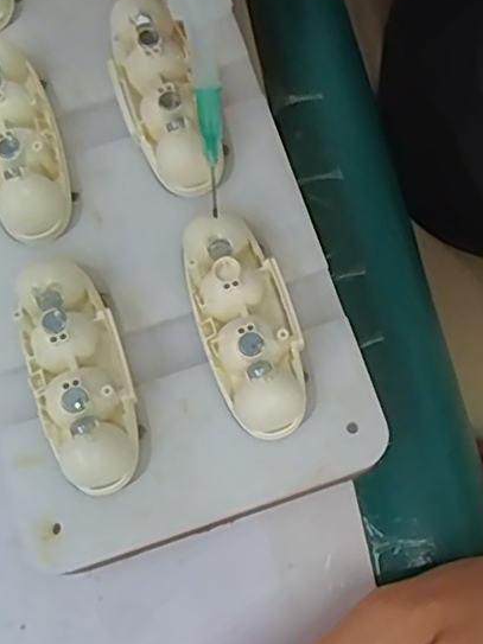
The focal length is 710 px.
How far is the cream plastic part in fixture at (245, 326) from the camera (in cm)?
19.0
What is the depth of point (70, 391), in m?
0.18
